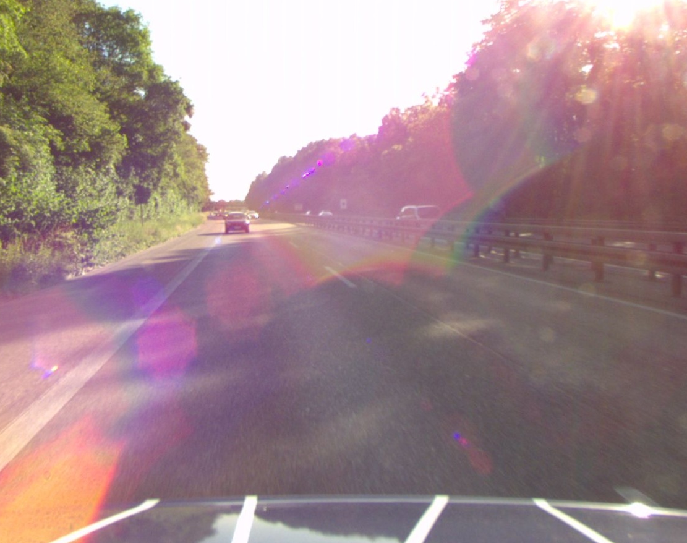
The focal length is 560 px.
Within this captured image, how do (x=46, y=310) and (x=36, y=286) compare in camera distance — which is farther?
(x=36, y=286)

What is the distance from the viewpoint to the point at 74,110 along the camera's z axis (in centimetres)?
2189

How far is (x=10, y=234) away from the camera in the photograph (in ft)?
42.8

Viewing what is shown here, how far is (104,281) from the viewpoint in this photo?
13397mm

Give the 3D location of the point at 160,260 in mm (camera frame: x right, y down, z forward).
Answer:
(-6890, -342, 18521)

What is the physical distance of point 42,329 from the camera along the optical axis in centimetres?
780

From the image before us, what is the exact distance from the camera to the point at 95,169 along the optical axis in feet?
99.6

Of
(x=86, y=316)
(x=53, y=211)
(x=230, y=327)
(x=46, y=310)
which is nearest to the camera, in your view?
(x=230, y=327)

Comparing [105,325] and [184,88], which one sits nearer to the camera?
[105,325]

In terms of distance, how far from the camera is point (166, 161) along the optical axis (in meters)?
37.5

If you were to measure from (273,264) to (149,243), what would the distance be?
34.1ft

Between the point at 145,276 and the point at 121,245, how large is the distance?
732cm

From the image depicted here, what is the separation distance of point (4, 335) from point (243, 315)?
3560 millimetres

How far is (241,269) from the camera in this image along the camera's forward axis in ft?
50.2

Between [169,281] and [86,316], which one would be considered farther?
[169,281]

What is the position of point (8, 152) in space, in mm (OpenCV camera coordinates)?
(-12541, -4187, 17884)

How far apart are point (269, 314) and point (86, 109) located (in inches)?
819

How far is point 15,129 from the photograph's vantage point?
18.9m

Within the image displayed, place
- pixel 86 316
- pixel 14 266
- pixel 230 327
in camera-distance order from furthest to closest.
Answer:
pixel 14 266, pixel 86 316, pixel 230 327

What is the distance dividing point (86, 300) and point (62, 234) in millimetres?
5249

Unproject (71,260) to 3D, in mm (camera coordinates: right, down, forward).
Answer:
(-7838, -256, 14165)

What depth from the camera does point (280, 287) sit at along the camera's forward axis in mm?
12354

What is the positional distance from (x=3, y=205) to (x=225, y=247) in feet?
35.0
